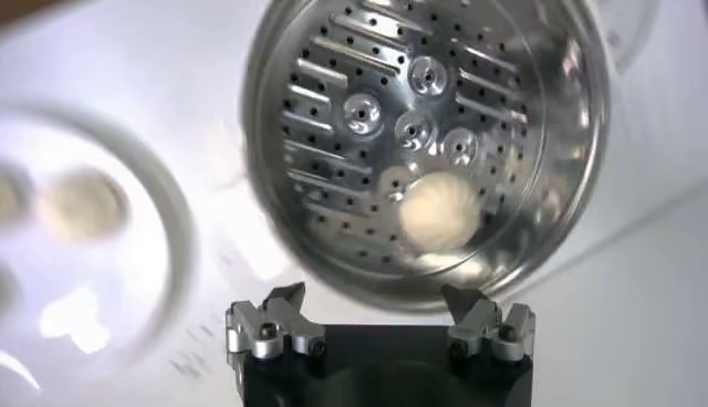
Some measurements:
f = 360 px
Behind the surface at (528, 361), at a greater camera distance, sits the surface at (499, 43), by 202 mm.
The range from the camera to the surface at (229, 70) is 440 mm.
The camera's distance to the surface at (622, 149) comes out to 566 mm.
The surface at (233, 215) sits 470 mm from the camera.
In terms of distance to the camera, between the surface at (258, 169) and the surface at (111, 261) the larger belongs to the surface at (111, 261).
